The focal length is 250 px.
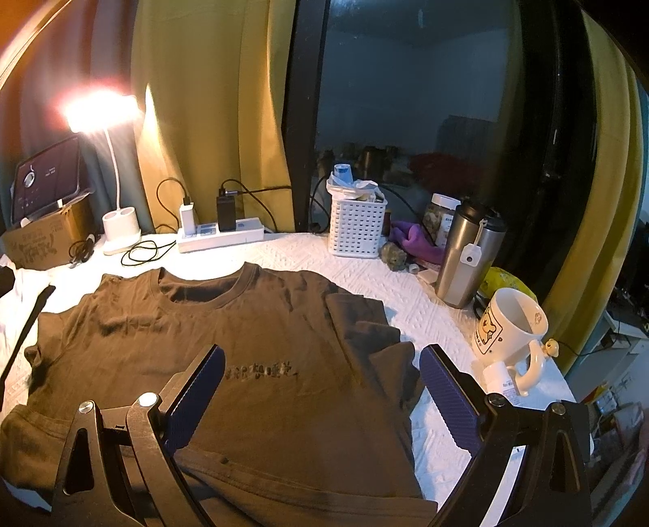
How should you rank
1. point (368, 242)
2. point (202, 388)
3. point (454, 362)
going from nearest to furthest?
point (202, 388)
point (454, 362)
point (368, 242)

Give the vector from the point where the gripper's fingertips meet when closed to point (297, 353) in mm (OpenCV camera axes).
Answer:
(-30, 53, 153)

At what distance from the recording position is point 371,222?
17.35 inches

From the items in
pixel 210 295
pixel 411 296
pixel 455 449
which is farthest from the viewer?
pixel 411 296

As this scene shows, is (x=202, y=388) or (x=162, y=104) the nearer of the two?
(x=202, y=388)

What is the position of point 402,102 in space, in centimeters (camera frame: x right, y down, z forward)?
(18.3, -39.7, 44.5)

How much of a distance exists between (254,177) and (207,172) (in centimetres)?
10.3

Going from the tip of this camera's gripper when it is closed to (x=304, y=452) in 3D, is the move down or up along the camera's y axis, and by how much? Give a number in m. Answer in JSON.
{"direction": "down", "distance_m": 0.127}

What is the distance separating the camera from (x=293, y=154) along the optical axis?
481mm

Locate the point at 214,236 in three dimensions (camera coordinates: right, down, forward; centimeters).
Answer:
(-21.8, -8.1, 46.9)

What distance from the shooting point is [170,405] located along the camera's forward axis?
0.205ft

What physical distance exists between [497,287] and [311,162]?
446mm

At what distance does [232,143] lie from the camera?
43.1 centimetres

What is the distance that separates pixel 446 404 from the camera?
77 mm

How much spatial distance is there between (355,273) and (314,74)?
41.5 centimetres

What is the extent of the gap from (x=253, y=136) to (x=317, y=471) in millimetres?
522

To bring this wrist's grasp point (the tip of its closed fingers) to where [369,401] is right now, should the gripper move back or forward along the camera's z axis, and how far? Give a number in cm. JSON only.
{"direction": "forward", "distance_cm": 10.3}

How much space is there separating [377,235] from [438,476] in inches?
15.76

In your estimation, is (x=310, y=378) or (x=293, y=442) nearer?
(x=293, y=442)

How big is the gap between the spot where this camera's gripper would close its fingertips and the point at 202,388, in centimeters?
6.8

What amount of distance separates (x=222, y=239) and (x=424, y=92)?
0.57 m

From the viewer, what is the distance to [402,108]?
453mm

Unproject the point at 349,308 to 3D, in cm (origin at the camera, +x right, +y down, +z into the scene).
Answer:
(3.6, 4.2, 33.1)

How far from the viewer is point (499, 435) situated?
0.05 meters

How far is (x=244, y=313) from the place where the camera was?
333 millimetres

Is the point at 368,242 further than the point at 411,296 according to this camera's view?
Yes

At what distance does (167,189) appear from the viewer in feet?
1.44
